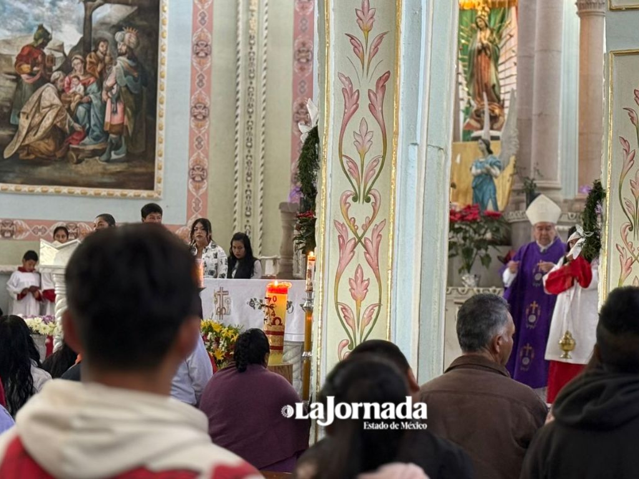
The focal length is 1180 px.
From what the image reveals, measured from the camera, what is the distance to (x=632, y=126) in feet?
25.5

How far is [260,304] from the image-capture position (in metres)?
8.31

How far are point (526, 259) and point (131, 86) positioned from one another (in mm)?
6254

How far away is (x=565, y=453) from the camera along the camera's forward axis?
108 inches

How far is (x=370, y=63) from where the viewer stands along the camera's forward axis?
520 centimetres

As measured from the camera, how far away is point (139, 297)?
1585 millimetres

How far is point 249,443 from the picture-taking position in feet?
16.2

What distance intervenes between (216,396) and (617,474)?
2.57 m

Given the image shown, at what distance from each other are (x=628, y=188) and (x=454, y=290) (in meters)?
4.73

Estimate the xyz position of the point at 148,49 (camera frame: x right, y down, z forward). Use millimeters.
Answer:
(-2151, -2396, 14986)

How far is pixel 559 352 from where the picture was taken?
9.23m

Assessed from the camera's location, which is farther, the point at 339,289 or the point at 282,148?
the point at 282,148

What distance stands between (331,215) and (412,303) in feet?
1.71

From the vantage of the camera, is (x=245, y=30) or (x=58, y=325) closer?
(x=58, y=325)

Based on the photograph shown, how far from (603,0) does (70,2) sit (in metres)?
6.44

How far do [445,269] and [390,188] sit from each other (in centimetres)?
53

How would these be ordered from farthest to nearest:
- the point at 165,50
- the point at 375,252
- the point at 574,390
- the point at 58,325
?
1. the point at 165,50
2. the point at 58,325
3. the point at 375,252
4. the point at 574,390

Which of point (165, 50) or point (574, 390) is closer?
point (574, 390)

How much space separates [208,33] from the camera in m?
15.3

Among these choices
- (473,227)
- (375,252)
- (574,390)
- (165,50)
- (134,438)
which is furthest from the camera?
(165,50)

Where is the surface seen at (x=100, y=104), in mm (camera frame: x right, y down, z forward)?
(-2724, -1679, 14784)

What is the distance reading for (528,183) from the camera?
42.0ft

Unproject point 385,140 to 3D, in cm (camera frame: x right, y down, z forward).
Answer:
(29, -44, 517)
